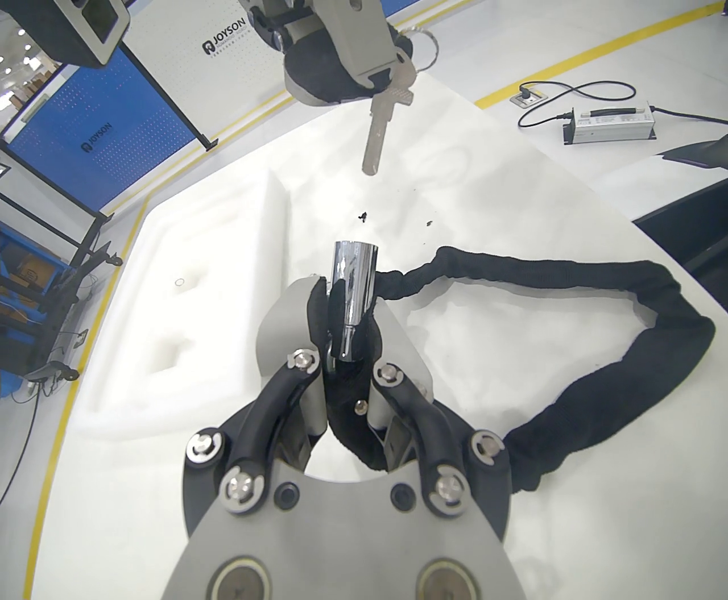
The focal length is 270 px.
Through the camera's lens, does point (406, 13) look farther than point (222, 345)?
Yes

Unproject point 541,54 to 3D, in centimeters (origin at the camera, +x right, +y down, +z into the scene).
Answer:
(104.5, -135.9, 134.2)

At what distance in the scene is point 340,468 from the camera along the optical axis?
177 mm

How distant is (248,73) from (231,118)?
439 mm

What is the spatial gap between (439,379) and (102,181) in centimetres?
391.5

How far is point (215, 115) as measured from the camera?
2545 mm

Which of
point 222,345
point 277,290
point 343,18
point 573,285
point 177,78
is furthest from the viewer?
point 177,78

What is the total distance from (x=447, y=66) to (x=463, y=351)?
2202mm

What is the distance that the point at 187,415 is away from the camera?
0.644 ft

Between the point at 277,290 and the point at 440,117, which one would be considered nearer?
the point at 277,290

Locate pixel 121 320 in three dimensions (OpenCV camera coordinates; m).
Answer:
(-0.257, 0.017, 0.298)

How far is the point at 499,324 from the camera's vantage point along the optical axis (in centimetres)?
18.7

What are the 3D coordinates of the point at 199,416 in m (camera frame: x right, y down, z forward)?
(-0.108, 0.080, 0.193)

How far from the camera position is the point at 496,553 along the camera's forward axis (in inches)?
1.98

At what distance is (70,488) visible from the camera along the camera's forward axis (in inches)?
9.87

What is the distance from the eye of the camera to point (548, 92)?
1.17 m

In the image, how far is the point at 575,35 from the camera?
132.5cm

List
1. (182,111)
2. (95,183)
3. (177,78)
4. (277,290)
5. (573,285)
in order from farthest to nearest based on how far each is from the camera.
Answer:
(95,183)
(182,111)
(177,78)
(277,290)
(573,285)

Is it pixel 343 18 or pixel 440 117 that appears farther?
pixel 440 117

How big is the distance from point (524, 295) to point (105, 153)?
375.3 centimetres

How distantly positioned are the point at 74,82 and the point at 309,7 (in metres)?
3.44

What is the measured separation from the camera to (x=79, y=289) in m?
2.29

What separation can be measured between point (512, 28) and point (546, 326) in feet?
8.20
